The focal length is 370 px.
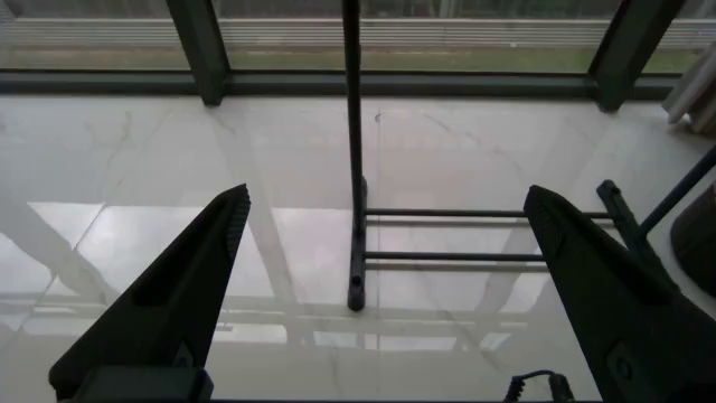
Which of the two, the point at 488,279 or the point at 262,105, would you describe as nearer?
the point at 488,279

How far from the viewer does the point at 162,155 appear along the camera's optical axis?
1.22 meters

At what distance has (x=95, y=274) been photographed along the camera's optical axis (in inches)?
35.73

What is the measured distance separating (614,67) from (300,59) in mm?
1164

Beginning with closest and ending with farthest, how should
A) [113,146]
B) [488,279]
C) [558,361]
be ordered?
[558,361] → [488,279] → [113,146]

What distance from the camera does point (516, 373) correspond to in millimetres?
744

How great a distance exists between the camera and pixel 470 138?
4.140 ft

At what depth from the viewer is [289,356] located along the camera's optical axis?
0.77 m

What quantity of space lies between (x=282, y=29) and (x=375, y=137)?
553mm

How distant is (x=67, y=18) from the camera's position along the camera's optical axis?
1.35m

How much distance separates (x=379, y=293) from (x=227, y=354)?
1.185 ft

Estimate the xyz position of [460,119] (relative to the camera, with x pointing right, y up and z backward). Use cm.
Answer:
(39.1, 30.8, -133.1)

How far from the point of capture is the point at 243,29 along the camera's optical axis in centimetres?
136.8

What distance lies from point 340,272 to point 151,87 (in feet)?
3.75

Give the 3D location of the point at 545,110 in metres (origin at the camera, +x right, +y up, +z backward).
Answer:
(0.728, 0.353, -1.370)

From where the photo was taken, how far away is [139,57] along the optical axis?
4.760 ft

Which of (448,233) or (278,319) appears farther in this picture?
(448,233)

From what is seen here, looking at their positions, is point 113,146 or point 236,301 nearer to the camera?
point 236,301

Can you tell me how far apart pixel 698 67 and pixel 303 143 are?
1.33 m

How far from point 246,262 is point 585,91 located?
1390mm

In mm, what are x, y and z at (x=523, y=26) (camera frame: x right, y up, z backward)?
(620, 648, -1318)

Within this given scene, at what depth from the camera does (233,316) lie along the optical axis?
2.736ft

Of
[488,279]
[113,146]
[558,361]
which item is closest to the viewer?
[558,361]
